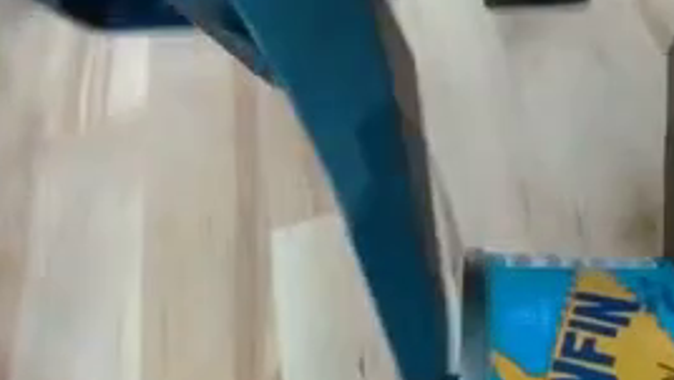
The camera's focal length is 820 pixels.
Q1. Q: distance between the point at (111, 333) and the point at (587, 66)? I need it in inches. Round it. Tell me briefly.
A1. The 3D distance between the point at (111, 333) and the point at (587, 66) comes to 7 in.

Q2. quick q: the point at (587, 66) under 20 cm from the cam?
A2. nope

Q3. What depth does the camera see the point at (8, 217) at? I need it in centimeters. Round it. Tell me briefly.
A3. In camera coordinates, the point at (8, 217) has a depth of 32 cm.

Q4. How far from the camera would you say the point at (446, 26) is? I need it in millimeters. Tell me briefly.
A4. The camera is separated from the point at (446, 26) by 290 mm.

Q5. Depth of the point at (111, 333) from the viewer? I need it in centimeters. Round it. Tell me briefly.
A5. The point at (111, 333) sits 26 cm from the camera.

